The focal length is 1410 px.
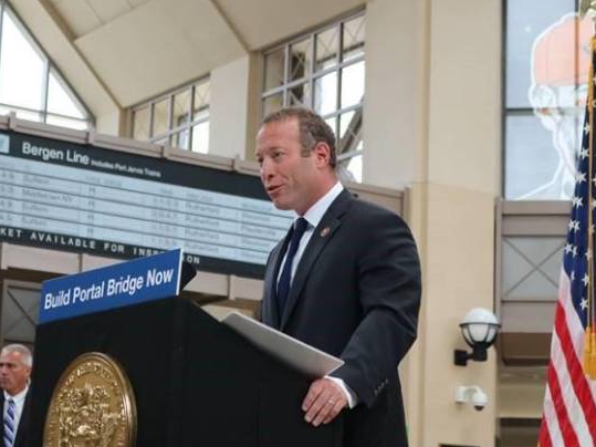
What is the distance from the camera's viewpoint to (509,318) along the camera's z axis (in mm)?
15694

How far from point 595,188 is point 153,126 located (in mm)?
11516

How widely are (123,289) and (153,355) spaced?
0.23 metres

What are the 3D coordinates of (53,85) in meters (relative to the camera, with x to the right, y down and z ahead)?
(-3.77, -2.12, 21.78)

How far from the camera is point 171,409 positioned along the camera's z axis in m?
3.00

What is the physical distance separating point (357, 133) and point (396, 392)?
529 inches

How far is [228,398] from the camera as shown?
10.2ft

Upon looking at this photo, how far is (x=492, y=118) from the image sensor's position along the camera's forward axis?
632 inches

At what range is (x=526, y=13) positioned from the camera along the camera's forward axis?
673 inches

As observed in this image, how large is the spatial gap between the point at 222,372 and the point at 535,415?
14398 millimetres

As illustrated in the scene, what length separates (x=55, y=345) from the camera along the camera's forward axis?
3.47 meters

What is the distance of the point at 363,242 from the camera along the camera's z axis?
3.61 m

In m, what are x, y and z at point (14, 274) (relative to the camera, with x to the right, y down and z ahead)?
(-2.80, 0.51, 13.96)

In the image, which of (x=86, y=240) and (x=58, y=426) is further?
(x=86, y=240)

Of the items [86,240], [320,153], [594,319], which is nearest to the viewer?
[320,153]

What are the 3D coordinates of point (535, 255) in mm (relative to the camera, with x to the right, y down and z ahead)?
(2663, 353, 15775)

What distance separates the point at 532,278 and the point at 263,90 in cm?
483

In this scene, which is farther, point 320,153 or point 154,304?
point 320,153

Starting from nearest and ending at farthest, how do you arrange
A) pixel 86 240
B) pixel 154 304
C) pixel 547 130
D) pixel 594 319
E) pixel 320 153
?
pixel 154 304, pixel 320 153, pixel 594 319, pixel 86 240, pixel 547 130

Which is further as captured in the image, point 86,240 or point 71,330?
point 86,240

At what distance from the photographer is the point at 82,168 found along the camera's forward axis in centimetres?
1417

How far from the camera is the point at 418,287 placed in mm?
3607

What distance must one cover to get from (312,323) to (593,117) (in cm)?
728
